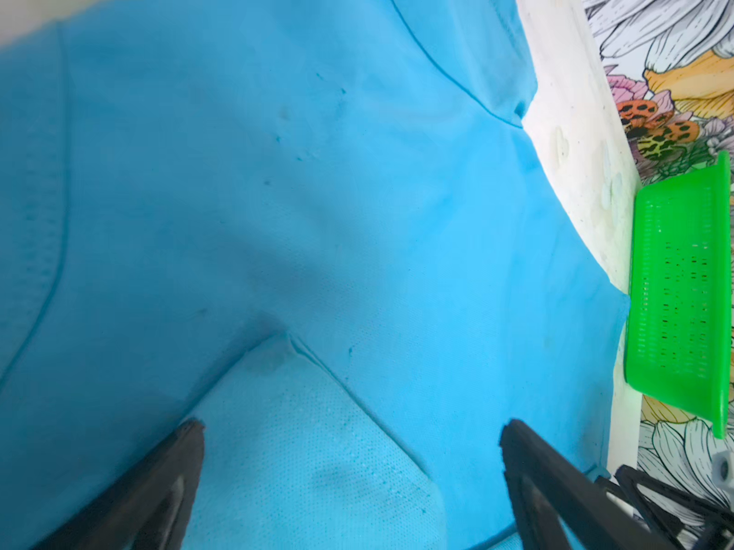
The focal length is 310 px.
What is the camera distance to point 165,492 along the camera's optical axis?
3.03 inches

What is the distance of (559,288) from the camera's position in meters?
0.290

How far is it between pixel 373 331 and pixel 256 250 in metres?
0.065

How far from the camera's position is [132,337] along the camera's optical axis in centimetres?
8.4

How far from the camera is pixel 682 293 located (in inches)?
17.49

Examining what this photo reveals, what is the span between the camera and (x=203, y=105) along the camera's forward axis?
93mm

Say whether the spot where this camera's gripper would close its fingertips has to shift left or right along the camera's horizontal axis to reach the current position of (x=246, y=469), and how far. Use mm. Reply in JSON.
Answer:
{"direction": "left", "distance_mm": 35}

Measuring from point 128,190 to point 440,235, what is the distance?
14.1 centimetres

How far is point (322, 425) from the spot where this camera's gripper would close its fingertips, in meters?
0.034

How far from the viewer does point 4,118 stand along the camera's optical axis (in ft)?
0.217

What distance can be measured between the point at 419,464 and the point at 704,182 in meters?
0.567

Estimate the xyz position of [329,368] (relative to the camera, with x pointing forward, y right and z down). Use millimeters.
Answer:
(129, -16, 36)

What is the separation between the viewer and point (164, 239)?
3.43 inches

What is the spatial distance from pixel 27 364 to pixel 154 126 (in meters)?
0.065

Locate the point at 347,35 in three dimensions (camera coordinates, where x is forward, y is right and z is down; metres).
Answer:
(0.129, -0.009, -0.096)

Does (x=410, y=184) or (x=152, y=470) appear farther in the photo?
(x=410, y=184)

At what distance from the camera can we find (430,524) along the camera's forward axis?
154 millimetres

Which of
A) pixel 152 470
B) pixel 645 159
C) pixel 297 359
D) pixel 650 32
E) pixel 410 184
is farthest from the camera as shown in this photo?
pixel 645 159

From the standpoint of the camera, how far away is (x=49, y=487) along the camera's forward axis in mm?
74

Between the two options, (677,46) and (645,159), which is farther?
(645,159)

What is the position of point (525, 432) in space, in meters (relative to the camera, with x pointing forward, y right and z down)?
(0.088, 0.043, 0.040)

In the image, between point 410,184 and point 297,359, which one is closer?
point 297,359

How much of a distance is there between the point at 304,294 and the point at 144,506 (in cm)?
7.0

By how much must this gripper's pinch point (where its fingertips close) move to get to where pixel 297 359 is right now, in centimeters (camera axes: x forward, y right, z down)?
(2.1, -2.1, -1.8)

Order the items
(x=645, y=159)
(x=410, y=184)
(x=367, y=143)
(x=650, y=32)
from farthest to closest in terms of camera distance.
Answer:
(x=645, y=159), (x=650, y=32), (x=410, y=184), (x=367, y=143)

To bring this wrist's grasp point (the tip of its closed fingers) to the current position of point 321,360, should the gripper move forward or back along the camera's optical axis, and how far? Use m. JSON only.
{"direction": "forward", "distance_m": 0.030}

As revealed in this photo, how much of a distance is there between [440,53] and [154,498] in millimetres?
205
